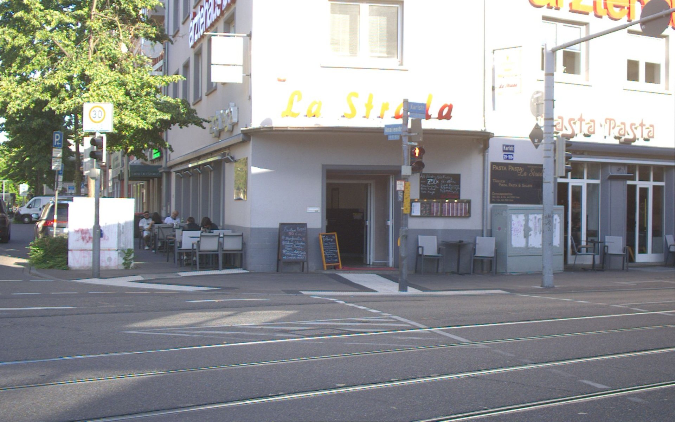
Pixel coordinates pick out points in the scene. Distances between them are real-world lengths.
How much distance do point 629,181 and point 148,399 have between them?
24.4 metres

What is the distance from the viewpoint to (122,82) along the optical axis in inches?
1169

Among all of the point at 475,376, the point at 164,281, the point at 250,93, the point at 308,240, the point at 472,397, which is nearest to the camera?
the point at 472,397

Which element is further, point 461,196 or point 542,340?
point 461,196

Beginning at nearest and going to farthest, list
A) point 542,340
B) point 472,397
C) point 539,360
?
point 472,397, point 539,360, point 542,340

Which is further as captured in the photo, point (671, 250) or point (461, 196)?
point (671, 250)

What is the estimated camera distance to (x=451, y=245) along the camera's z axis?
28235 mm

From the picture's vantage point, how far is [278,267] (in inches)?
1077

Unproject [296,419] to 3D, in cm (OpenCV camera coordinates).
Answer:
(-27, 148, 844)

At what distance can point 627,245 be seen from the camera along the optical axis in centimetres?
3099

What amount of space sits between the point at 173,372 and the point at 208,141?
1043 inches

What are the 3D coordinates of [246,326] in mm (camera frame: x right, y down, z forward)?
(-1084, 1449, 14676)

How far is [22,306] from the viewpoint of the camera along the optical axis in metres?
17.4

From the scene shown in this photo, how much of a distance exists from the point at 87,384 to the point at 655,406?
4.56m

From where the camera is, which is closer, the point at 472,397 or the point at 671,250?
the point at 472,397

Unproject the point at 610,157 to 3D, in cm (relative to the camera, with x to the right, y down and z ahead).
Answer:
(712, -126, 3116)

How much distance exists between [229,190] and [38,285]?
35.6 ft

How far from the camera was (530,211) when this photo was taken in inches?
1128

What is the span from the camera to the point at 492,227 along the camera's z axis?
28568 millimetres

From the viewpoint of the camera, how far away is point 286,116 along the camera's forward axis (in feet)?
89.8

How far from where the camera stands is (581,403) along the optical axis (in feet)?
30.9

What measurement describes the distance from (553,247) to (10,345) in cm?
1498

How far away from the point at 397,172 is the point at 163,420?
2009 centimetres
